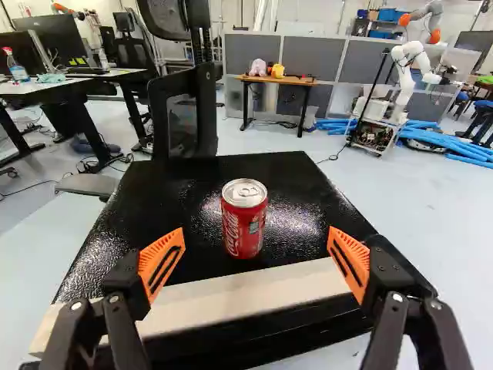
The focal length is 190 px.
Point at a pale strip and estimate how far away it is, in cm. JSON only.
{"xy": [238, 297], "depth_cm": 22.5}
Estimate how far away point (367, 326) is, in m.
0.226
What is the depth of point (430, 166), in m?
2.288
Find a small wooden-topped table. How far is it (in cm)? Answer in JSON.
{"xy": [277, 79], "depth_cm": 238.9}
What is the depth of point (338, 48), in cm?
244.6
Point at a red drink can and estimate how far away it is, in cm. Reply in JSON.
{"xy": [245, 219], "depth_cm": 21.3}
